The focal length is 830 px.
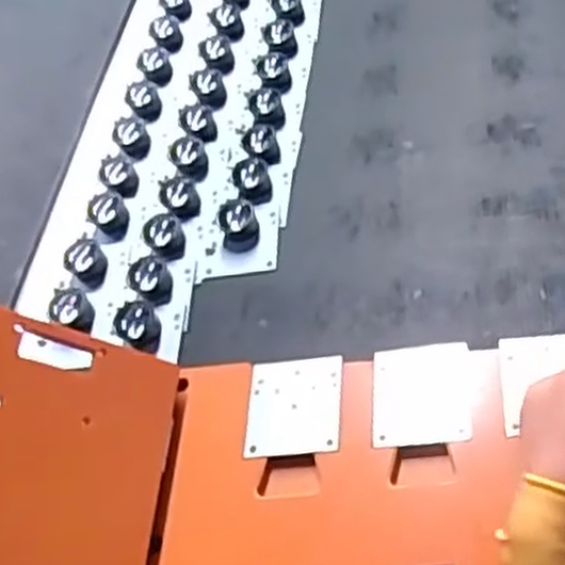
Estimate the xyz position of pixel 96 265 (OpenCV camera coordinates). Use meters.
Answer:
(-0.105, -0.011, 0.515)

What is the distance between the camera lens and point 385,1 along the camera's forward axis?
0.580 m

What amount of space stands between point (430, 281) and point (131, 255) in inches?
7.03

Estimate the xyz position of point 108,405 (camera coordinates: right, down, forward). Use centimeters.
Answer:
(-7.3, 5.3, 38.6)

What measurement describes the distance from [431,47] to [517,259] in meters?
0.183

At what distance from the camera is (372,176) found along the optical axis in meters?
0.499

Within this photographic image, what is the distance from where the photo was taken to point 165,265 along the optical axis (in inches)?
19.50

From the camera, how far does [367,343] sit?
436 mm

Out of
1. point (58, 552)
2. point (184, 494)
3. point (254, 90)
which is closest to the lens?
point (58, 552)

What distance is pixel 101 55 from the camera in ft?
2.075

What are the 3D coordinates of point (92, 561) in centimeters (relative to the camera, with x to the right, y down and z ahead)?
(-7.3, 11.1, 36.0)

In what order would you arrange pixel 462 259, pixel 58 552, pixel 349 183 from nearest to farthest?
pixel 58 552 → pixel 462 259 → pixel 349 183

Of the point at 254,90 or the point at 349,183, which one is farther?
the point at 254,90

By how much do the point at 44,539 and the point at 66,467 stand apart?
1.14 inches

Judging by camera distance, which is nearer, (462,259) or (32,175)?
(462,259)

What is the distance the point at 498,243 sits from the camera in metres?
0.447

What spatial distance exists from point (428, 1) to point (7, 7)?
0.316 metres

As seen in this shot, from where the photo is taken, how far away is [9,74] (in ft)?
2.075

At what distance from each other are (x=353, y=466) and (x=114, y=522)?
10.1 cm

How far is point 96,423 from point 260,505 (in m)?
0.079

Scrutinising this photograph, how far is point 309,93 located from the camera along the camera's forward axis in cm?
54.8

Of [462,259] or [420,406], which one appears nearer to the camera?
[420,406]

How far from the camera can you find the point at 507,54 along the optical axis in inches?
20.47
